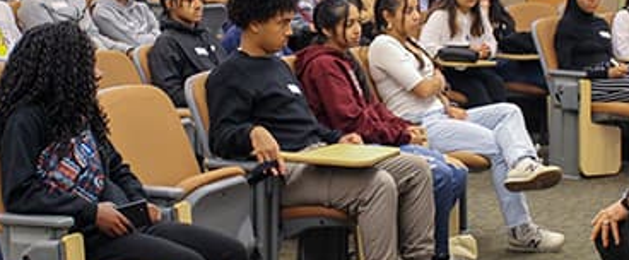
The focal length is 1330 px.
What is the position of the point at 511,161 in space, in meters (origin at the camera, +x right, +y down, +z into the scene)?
(0.76, 0.12, 5.14)

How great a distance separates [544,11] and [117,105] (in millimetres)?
4571

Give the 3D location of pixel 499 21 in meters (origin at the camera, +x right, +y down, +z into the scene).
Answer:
(1.03, -0.60, 7.38)

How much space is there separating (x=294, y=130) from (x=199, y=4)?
137 centimetres

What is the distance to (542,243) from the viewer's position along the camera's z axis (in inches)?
203

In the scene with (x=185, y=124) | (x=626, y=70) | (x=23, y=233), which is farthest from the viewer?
(x=626, y=70)

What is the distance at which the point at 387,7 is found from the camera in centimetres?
539

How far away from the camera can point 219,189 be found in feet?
12.4

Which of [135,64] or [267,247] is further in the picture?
[135,64]

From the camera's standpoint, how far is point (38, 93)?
11.2ft

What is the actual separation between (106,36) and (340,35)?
1889mm

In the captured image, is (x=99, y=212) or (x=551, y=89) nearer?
(x=99, y=212)

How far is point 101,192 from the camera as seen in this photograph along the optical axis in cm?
348

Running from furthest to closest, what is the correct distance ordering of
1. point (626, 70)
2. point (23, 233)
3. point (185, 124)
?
point (626, 70) > point (185, 124) > point (23, 233)

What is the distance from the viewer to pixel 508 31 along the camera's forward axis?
7.37 m

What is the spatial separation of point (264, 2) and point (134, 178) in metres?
0.91

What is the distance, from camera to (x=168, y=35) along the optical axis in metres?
5.42

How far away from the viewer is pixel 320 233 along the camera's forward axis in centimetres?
457

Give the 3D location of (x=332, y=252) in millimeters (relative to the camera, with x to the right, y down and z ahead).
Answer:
(62, 419, 4594)

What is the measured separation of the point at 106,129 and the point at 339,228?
1.05 m

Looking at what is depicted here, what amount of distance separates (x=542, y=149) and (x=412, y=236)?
323cm

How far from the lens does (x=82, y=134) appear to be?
3.49 metres

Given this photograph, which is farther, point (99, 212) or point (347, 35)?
point (347, 35)
